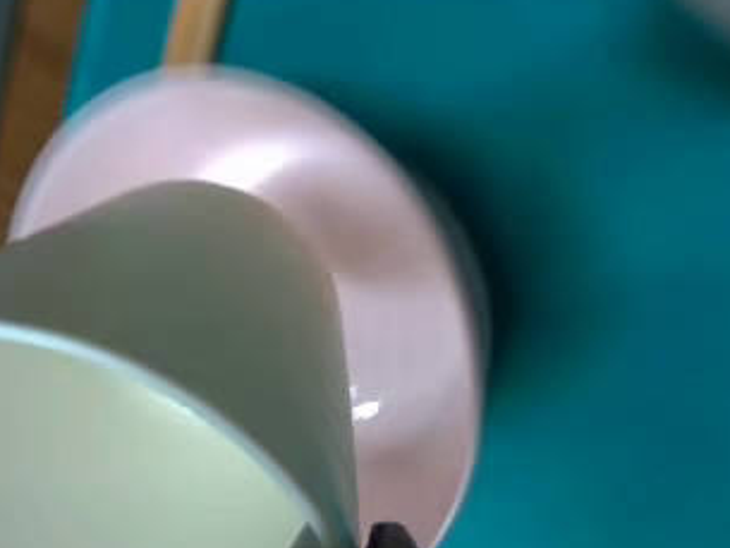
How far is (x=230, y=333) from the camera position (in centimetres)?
9.8

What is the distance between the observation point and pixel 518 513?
197mm

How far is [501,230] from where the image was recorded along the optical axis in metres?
0.185

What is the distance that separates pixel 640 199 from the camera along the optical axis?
0.561 ft

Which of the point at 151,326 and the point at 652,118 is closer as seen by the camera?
the point at 151,326

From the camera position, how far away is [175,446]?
143 mm

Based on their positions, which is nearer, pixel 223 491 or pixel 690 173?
pixel 223 491

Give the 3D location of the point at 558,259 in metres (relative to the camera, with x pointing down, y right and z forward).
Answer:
(-0.003, 0.045, 0.181)

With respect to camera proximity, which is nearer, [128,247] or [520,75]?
[128,247]

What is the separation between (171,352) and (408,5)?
0.418ft

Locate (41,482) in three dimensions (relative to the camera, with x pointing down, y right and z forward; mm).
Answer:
(35, -54, 128)

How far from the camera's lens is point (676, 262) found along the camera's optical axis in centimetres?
17.0

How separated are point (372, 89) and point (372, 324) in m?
0.058

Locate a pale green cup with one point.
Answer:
[25,498]

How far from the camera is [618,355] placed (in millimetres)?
179

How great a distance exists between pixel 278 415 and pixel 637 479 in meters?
0.124

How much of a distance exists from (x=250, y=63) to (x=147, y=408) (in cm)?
10.2

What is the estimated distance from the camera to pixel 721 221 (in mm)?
165
